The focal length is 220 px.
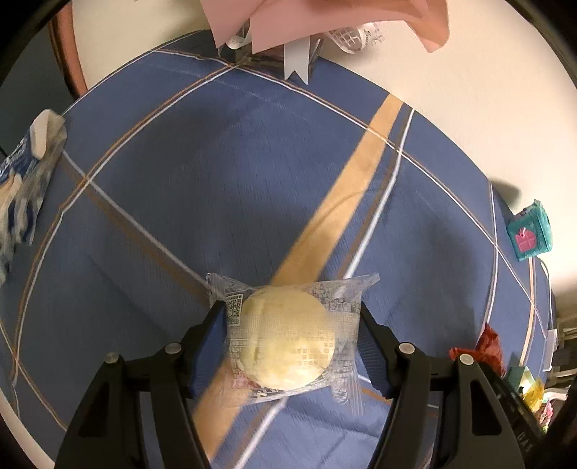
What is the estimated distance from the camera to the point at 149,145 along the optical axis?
0.497 feet

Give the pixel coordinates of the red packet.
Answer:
(487, 343)

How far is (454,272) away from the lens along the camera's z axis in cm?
17.3

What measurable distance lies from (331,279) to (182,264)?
99 mm

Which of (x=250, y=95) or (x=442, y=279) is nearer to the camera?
(x=442, y=279)

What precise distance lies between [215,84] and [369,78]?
23.8 centimetres

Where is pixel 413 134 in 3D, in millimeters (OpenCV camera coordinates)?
(167, -150, 229)

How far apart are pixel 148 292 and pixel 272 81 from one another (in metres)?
0.253

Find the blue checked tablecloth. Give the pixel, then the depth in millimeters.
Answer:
[202, 188], 149 millimeters

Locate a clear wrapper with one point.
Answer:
(285, 339)

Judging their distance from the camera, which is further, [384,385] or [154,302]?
[154,302]

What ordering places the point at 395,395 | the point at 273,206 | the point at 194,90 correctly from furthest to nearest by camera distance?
1. the point at 194,90
2. the point at 273,206
3. the point at 395,395

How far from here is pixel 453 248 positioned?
181mm

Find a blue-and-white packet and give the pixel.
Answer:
[22,188]

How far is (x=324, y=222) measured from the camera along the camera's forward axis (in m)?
0.159

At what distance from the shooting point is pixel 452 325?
15.6cm

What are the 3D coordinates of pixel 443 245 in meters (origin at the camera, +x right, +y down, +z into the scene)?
(0.154, -0.002, 0.179)

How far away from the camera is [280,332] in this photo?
90mm

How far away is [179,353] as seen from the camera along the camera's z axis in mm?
69

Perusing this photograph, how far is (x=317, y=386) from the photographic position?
97mm

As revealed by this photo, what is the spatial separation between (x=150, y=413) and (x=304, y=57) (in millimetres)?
334
